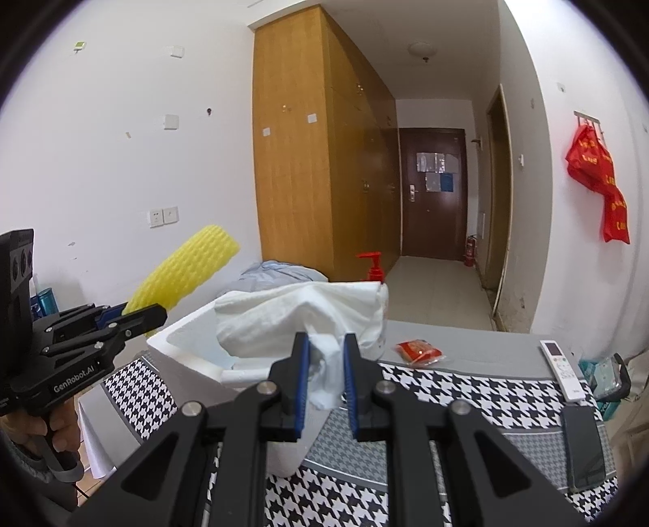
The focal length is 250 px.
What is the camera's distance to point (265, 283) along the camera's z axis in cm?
149.3

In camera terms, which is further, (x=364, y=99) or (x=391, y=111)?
(x=391, y=111)

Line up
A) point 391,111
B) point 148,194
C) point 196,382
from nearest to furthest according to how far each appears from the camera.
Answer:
point 196,382, point 148,194, point 391,111

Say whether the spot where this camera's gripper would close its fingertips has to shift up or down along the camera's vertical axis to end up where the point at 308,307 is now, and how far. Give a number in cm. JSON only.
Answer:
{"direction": "up", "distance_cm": 2.1}

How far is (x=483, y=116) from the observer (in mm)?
2017

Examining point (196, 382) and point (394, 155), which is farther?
point (394, 155)

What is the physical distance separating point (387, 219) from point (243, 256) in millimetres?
1873

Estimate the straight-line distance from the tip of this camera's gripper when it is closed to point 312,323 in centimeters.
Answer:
1.8

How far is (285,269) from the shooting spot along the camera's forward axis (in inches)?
64.26

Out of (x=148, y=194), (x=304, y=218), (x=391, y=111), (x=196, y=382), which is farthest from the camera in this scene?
(x=391, y=111)

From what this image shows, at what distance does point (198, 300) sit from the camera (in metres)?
1.329

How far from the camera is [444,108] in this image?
9.126 ft

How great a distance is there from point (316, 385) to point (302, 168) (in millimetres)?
1530

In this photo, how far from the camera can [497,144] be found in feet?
5.981

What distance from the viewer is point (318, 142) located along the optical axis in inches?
53.17

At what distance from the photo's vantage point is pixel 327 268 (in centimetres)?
161.3

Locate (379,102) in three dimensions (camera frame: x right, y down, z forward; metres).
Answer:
(0.630, -1.992, 2.296)

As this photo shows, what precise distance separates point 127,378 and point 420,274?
3.140 metres

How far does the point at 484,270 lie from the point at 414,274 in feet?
3.015

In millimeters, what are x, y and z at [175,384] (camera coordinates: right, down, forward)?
(-169, 123, 225)

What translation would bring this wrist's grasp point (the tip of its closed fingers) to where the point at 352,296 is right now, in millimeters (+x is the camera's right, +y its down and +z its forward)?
(14, -26, 2)

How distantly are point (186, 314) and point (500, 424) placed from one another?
1.452m

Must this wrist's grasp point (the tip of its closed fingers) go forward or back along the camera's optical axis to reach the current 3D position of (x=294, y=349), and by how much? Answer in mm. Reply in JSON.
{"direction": "back", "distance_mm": 27}

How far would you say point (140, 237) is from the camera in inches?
37.59

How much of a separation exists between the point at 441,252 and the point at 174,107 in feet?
12.303

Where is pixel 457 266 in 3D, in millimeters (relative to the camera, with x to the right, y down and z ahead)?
(1905, -134, 3221)

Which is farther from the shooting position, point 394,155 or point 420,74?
point 394,155
